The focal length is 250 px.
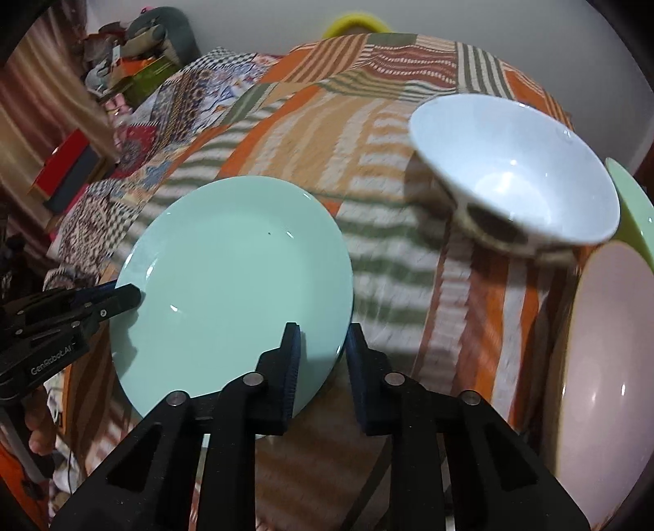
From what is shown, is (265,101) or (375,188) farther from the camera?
(265,101)

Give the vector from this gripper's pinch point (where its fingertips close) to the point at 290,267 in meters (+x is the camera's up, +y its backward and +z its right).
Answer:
(0.039, -0.017, -0.018)

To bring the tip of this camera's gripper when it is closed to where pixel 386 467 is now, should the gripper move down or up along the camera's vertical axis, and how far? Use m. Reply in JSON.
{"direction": "down", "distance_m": 0.051}

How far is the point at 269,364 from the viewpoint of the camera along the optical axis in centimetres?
8.8

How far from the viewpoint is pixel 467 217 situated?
108 mm

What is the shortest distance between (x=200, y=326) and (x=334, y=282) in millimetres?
87

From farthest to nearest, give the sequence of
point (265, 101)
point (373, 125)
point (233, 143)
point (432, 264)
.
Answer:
point (265, 101), point (233, 143), point (373, 125), point (432, 264)

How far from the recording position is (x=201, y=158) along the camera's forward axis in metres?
0.220

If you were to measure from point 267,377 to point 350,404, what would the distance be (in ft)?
0.148

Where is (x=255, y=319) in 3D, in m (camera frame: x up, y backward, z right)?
(-0.027, -0.137, -0.036)

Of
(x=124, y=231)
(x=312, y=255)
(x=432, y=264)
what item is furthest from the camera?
(x=124, y=231)

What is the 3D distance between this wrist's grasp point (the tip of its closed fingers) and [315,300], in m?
0.022

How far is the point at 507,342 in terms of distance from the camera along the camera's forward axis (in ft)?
0.306

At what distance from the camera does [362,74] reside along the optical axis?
290mm

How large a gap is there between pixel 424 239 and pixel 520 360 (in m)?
0.084

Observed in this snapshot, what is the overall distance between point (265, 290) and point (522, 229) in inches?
5.32

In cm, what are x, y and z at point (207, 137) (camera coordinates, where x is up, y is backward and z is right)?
(22.4, -34.8, -18.6)

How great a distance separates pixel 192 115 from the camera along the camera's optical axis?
1.770ft

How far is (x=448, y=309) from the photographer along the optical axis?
110 mm

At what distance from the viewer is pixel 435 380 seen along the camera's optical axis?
0.312ft

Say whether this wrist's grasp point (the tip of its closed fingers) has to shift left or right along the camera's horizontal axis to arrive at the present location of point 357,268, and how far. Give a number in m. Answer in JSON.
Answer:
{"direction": "right", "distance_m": 0.020}

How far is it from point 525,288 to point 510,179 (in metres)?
0.085

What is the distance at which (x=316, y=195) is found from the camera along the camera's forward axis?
0.171 m

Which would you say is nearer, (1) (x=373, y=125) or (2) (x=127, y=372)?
(2) (x=127, y=372)

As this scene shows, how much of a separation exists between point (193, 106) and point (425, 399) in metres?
0.795

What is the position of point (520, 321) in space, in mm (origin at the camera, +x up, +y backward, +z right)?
(-25, -96, 101)

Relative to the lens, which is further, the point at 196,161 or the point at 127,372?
the point at 196,161
